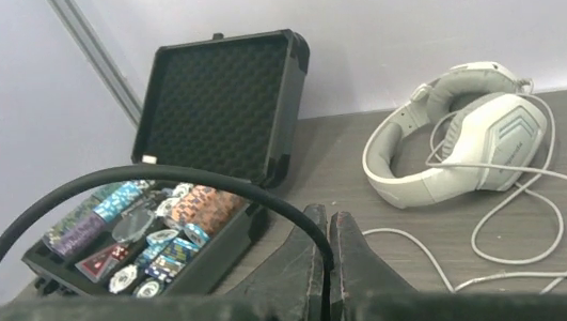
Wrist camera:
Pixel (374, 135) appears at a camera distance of 597 mm.
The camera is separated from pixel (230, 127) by 683 mm.
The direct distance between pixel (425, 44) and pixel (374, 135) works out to 176 mm.
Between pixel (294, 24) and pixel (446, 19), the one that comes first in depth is pixel (446, 19).
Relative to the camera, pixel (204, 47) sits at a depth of 748 mm.
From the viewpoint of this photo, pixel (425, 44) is 660 mm away.
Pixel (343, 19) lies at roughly 696 mm from the camera.
